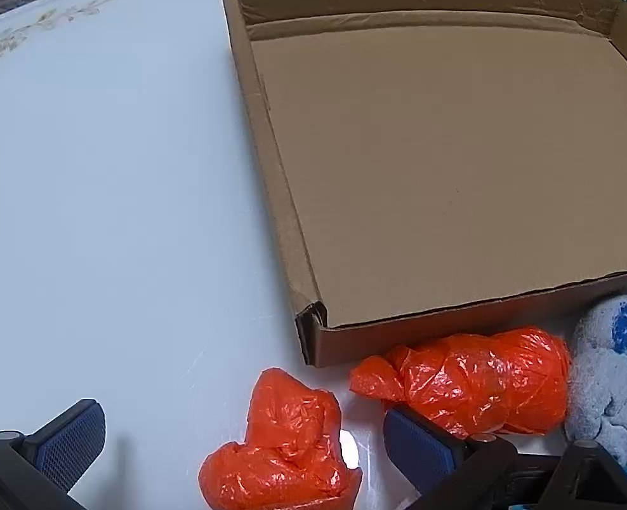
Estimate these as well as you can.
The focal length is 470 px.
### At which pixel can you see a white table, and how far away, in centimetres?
[59, 220], 20.9 cm

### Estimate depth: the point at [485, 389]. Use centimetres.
14.5 cm

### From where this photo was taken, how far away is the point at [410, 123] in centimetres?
23.5 cm

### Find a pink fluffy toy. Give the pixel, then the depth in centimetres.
Not visible

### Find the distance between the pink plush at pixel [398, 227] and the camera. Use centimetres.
No pink plush in this image

